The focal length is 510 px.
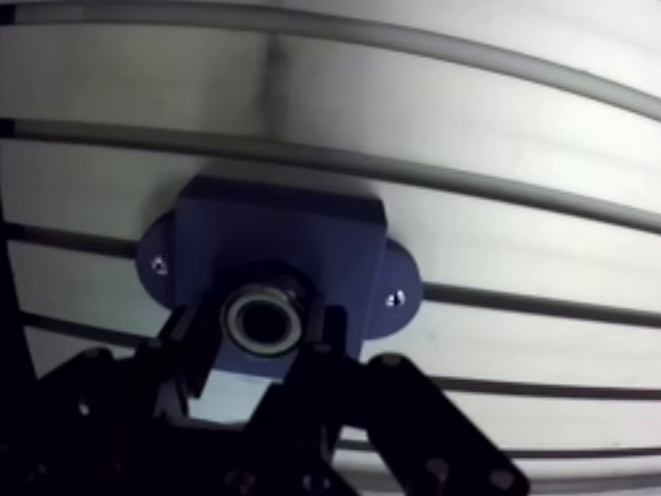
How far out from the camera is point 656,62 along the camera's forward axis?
6.45 inches

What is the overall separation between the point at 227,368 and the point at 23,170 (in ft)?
0.418

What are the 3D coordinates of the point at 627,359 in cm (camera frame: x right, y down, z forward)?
(15.6, 5.8, 22.8)

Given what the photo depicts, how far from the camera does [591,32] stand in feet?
0.530

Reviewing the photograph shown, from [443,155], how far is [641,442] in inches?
9.11

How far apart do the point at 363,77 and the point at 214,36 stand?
0.186 ft

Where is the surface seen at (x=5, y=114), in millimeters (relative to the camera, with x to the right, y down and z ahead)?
(-142, -59, 182)

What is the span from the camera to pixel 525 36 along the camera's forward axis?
165 mm

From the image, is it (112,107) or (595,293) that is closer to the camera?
(112,107)

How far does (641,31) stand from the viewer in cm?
15.9

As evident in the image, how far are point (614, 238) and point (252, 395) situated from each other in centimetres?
18.7

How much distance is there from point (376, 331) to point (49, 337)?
0.169m

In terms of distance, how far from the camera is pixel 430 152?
0.186m

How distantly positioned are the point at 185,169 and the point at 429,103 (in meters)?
0.097

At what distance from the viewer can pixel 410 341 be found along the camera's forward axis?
226mm

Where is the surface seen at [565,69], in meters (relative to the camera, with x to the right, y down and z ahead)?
(0.091, -0.071, 0.175)

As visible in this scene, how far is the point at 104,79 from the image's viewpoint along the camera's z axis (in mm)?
177

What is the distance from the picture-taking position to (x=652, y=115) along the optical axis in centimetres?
17.9

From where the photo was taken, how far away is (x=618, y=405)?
24.3cm

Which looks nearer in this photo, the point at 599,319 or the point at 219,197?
the point at 219,197

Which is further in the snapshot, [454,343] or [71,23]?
[454,343]
